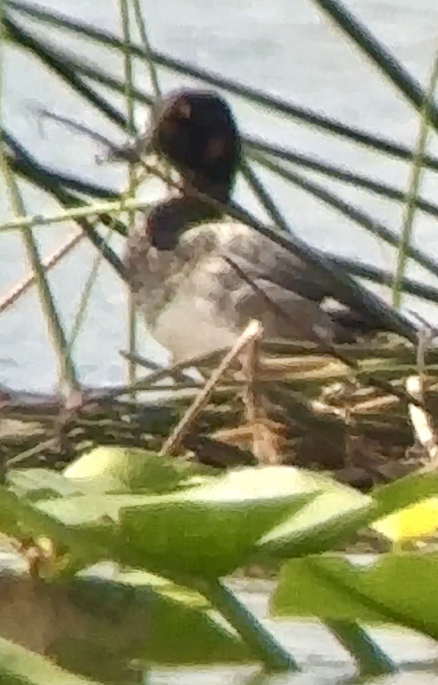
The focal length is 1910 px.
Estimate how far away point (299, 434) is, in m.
0.949
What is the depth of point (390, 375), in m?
0.965
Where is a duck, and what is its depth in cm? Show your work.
Location: (214, 246)
Opposite edges: (161, 100), (266, 337)
Size in the image = √((266 - 161)² + (337 - 100)²) = 259 px
Physical size ≈ 22.0 cm
Distance = focal length × physical size / size in the image = 1910 × 22.0 / 259 = 162.2 cm
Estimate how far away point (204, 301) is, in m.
1.591
